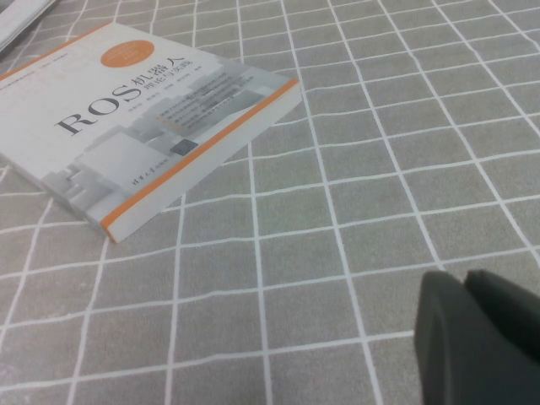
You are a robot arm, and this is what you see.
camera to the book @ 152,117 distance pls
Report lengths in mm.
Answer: approximately 368 millimetres
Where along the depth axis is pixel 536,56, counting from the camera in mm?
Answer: approximately 378 millimetres
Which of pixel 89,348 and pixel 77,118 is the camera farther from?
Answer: pixel 77,118
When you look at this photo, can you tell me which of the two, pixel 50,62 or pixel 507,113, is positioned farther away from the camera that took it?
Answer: pixel 50,62
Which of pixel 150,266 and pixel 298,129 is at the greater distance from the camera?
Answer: pixel 298,129
